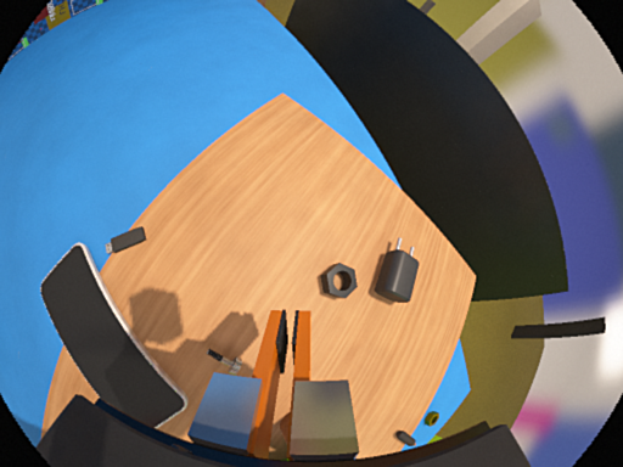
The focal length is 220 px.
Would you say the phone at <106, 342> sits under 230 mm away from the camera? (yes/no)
yes
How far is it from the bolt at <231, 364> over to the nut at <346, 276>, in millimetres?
Roughly 115 mm.
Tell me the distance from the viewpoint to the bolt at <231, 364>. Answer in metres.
Roughly 0.128 m from the viewpoint.
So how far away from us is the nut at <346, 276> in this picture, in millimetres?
Roughly 179 mm from the viewpoint.
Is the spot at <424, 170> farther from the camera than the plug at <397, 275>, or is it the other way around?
My answer is the spot at <424, 170>.
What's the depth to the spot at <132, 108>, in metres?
0.147 m from the camera.
